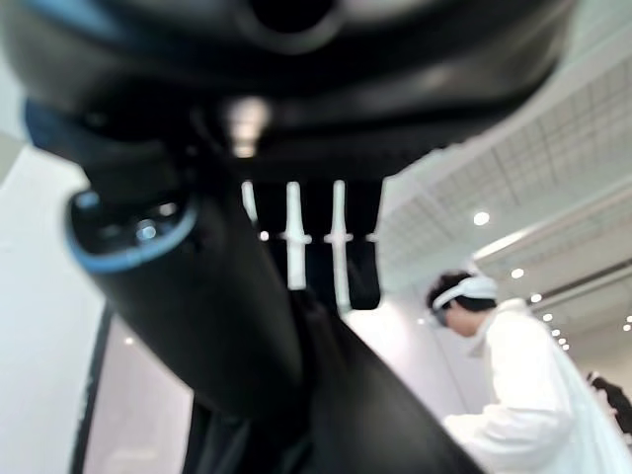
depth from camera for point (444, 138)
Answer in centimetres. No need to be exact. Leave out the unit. 6
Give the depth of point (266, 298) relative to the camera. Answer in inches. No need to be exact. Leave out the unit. 3
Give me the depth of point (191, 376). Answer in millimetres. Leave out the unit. 67
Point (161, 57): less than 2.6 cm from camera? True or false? false
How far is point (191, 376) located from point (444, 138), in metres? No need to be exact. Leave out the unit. 0.08
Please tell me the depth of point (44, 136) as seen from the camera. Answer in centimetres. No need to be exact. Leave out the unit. 5
